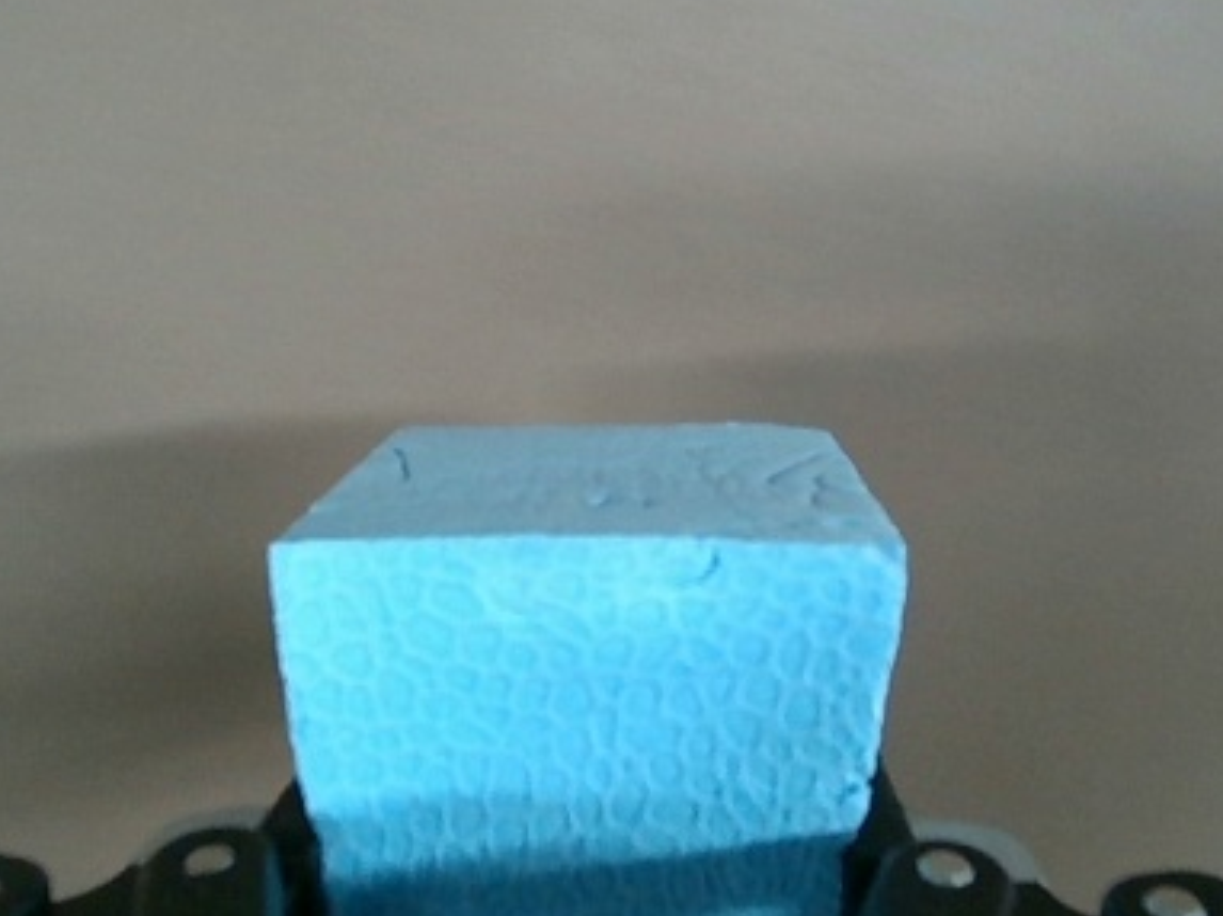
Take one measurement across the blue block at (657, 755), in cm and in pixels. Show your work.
True size ≈ 5.7 cm
Edge pixels: (296, 755), (875, 755)
Apparent size = 875 - 296 = 579 px
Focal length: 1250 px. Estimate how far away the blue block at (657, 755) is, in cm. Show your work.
Distance from the camera = focal length * true size / apparent size = 1250 * 5.7 / 579 = 12.3 cm
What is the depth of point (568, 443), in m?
0.15
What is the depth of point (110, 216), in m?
0.24
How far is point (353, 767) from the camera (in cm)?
12.1
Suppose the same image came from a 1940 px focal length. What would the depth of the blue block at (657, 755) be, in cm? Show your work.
Distance from the camera = focal length * true size / apparent size = 1940 * 5.7 / 579 = 19.1 cm
